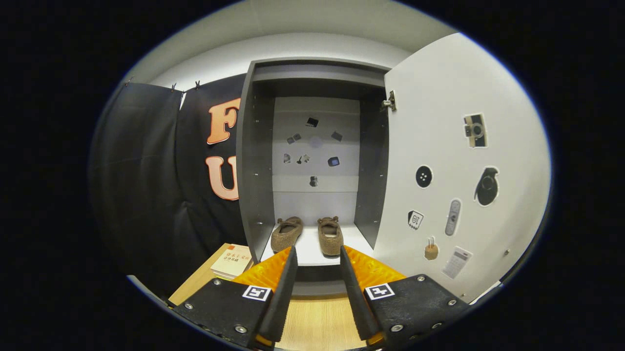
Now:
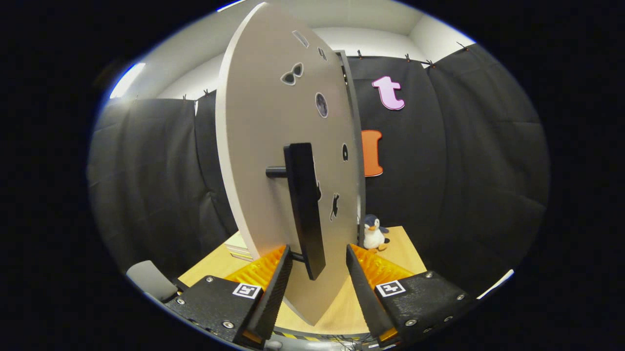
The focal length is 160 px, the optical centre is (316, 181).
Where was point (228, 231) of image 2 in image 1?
[208, 249]
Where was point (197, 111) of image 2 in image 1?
[183, 105]
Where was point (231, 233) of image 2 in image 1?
[211, 251]
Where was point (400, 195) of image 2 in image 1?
hidden
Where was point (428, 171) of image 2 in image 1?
hidden
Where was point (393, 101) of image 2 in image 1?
hidden
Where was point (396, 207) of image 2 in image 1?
hidden
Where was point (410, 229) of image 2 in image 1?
hidden
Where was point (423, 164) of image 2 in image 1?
hidden
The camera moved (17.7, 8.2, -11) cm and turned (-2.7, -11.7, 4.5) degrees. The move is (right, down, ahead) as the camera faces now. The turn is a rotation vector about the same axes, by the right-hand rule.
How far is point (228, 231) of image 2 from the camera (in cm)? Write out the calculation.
Same point in image 1: (208, 249)
Lens distortion: too large to triangulate
Estimated depth ≈ 112.3 cm
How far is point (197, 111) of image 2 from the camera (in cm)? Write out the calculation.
Same point in image 1: (183, 105)
Lens distortion: too large to triangulate
Estimated depth ≈ 98.5 cm
